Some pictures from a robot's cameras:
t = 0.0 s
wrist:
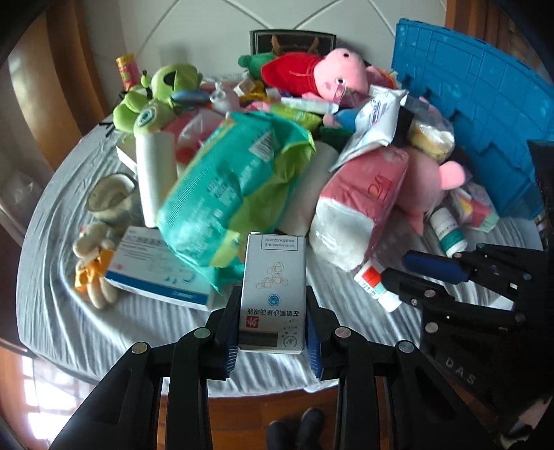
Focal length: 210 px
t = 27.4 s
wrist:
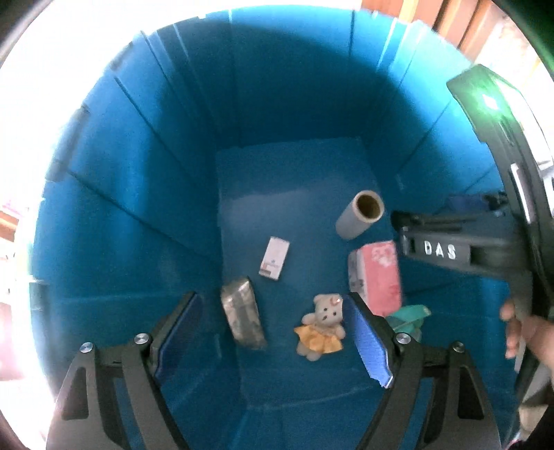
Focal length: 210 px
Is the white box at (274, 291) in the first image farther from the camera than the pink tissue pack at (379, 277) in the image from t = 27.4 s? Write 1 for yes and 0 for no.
0
